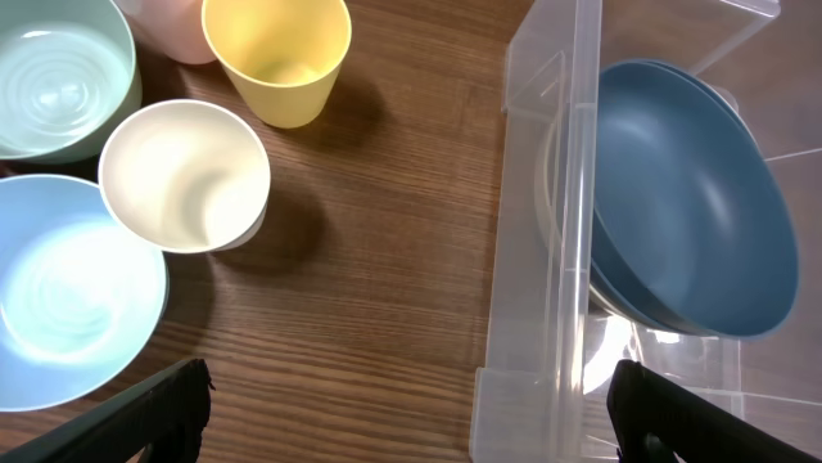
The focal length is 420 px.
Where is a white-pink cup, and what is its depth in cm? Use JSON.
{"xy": [163, 19], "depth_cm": 23.2}
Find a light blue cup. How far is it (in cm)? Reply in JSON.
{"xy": [84, 278], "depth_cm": 25.3}
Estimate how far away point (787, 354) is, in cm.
37.5
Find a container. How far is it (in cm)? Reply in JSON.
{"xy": [560, 342], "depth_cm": 17.9}
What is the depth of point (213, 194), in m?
0.277
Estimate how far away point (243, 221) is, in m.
0.279
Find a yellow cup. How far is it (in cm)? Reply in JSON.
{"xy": [278, 39], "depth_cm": 28.2}
